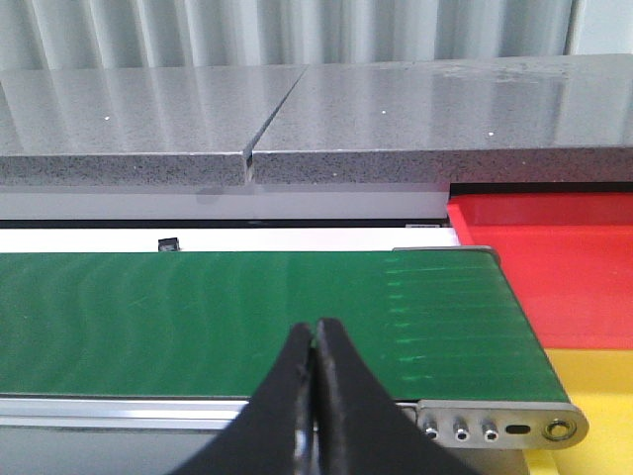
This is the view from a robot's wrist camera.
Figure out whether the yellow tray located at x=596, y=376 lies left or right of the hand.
Right.

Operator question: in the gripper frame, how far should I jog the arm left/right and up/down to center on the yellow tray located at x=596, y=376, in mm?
Right: 183mm, down: 136mm.

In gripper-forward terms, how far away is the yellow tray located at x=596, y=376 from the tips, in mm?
Roughly 173mm.

